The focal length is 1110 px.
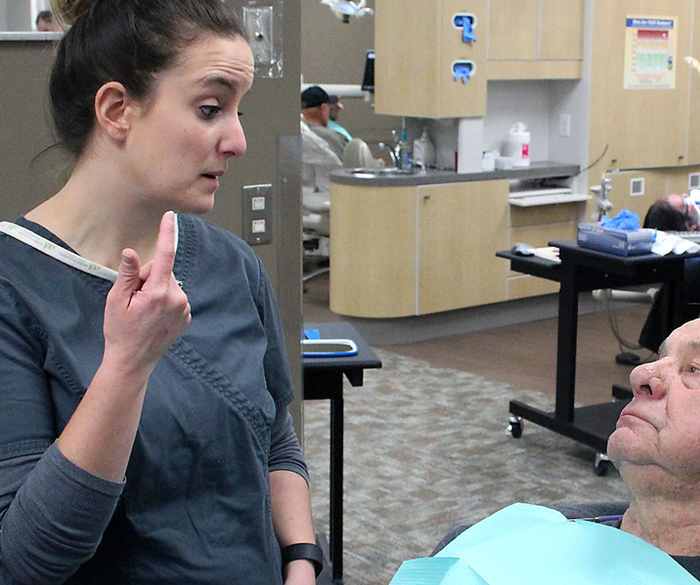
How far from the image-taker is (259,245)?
2565 mm

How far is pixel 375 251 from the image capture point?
237 inches

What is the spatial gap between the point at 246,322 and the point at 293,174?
1193mm

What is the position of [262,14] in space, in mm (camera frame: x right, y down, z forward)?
(-191, -610, 2495)

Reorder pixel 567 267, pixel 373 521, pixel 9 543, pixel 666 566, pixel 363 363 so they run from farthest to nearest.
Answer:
pixel 567 267
pixel 373 521
pixel 363 363
pixel 666 566
pixel 9 543

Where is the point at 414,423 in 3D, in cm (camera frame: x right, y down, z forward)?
(27, 56, 469)

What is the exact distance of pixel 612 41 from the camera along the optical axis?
673 centimetres

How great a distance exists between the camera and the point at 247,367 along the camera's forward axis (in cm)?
139

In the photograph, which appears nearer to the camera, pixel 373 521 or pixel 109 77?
pixel 109 77

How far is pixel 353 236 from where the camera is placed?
19.9ft

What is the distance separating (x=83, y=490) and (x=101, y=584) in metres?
0.22

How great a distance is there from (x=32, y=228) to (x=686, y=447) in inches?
33.2

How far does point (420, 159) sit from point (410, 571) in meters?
5.11

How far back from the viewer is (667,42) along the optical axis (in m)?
7.02

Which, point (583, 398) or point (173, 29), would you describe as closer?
point (173, 29)

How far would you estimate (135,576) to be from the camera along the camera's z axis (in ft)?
4.16

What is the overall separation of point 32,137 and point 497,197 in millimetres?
4497

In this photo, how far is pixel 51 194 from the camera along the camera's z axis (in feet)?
6.93

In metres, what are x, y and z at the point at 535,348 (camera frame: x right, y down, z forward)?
(1.01, 0.30, 6.01)

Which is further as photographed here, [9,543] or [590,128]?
[590,128]

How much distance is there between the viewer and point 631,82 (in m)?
6.87

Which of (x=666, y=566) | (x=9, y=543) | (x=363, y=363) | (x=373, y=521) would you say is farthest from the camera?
(x=373, y=521)

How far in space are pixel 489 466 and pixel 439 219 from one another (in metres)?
2.23
